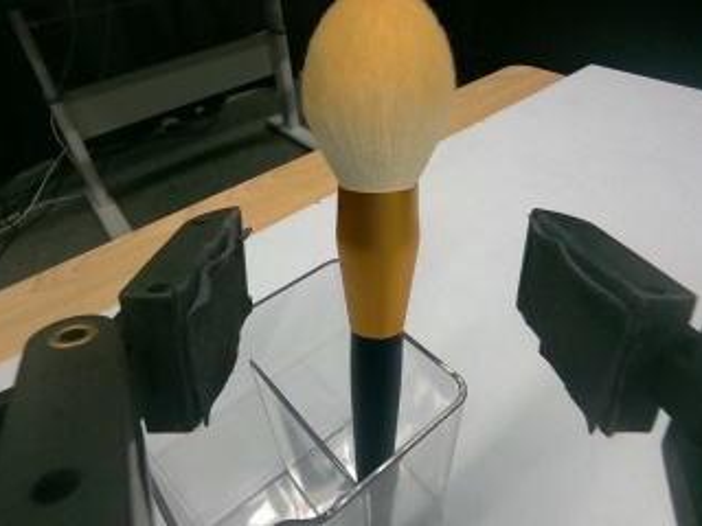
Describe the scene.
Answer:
A fluffy brush with a gold and black handle stands upright in a clear, divided container on a white surface with a wooden edge. Two dark gripper fingers are open on either side of it. Behind the table are a dark floor, some cables and a pale metal frame.
Is it the case that the spot at 420,360 is closer to the camera than the makeup brush located at 378,207?
Answer:
no
What is the distance between the camera and the spot at 547,104 (cm)?
Answer:
48.2 cm
please estimate depth for the spot at 75,266
[cm]
Answer:
36.2 cm
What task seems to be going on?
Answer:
The gripper seems to be either picking up a makeup brush from a clear holder or placing it there.
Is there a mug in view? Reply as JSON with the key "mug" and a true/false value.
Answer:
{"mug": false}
